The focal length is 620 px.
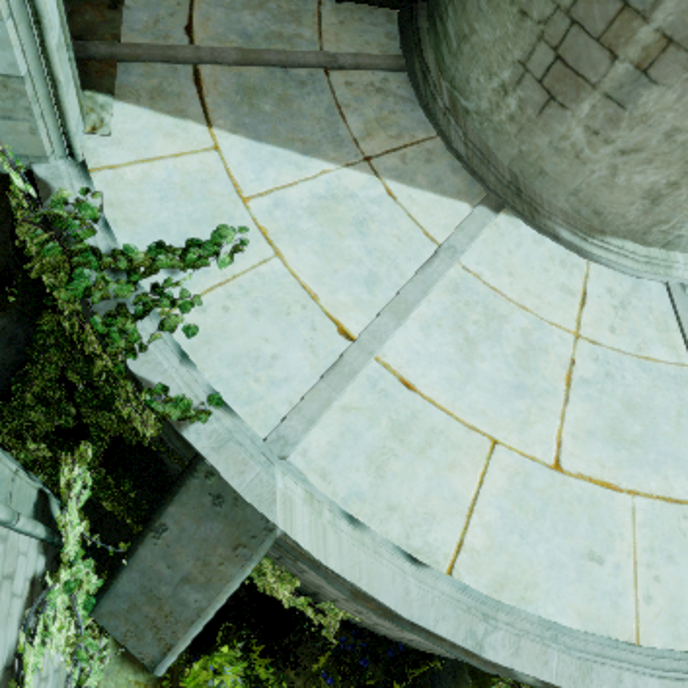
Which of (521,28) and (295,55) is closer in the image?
(521,28)

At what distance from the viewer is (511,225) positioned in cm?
670

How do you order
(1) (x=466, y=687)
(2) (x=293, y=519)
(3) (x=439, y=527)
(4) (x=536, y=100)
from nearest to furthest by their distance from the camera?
(2) (x=293, y=519) < (3) (x=439, y=527) < (4) (x=536, y=100) < (1) (x=466, y=687)

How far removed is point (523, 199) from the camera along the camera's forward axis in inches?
264

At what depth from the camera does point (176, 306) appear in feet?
17.2

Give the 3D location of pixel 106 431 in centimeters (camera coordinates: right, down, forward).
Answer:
(-235, 84, 660)

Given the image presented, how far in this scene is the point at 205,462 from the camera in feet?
16.6

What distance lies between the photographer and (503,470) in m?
5.69

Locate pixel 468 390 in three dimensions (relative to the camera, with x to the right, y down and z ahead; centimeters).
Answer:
(120, 42, 589)

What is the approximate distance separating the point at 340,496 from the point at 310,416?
70cm

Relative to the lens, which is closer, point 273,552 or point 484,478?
point 484,478

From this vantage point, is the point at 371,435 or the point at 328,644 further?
the point at 328,644

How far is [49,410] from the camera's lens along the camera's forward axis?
21.7 feet

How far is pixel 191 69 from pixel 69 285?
2.87m

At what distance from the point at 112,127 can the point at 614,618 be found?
6402 mm

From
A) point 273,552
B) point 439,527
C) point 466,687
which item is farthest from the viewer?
point 466,687

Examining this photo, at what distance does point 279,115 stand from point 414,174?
1575 mm

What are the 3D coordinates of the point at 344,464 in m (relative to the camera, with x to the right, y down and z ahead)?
(0.02, 0.99, 5.41)

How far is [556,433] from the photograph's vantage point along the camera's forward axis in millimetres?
5929

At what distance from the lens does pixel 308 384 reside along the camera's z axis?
5.59m

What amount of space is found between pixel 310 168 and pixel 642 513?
4.67 meters

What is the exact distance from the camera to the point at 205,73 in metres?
6.53

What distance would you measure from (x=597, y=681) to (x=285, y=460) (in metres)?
3.00
